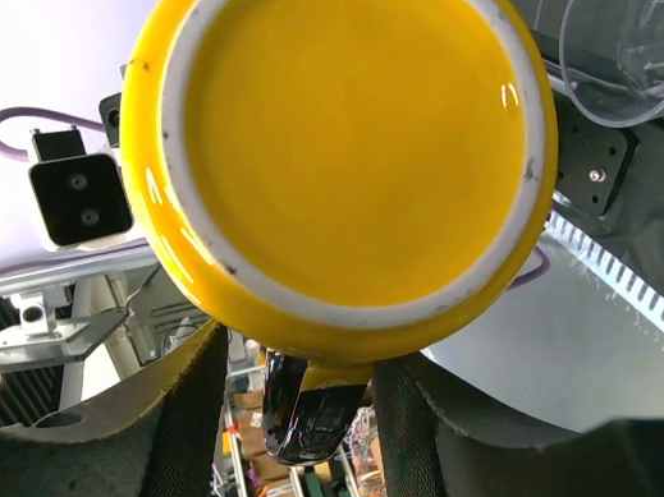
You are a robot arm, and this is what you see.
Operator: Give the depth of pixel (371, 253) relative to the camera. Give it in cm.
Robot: 8.6
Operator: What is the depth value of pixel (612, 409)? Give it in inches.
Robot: 16.7
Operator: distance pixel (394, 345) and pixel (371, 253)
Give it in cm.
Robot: 1.6
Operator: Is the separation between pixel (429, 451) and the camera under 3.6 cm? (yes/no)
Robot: no
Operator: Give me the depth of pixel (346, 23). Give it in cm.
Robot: 8.8
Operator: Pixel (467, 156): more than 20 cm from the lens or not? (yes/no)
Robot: no
